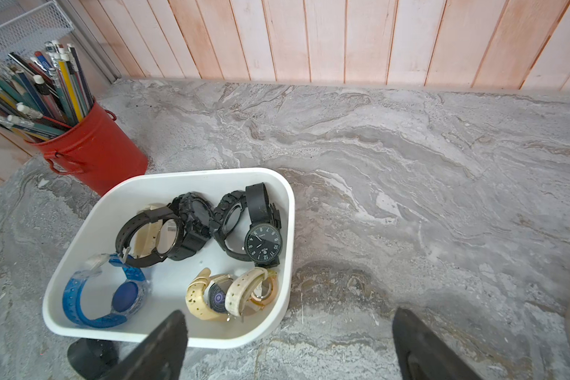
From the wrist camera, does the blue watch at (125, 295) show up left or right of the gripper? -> left
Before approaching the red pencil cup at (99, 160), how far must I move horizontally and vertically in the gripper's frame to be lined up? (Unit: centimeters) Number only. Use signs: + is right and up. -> -27.9, -3.7
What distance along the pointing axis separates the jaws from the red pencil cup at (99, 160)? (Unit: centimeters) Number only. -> 26.2
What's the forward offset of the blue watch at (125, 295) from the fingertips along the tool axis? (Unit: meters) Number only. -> 0.127
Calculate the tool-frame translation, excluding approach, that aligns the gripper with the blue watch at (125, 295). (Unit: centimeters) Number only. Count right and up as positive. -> -18.8, -13.5
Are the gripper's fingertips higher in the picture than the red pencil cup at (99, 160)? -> no
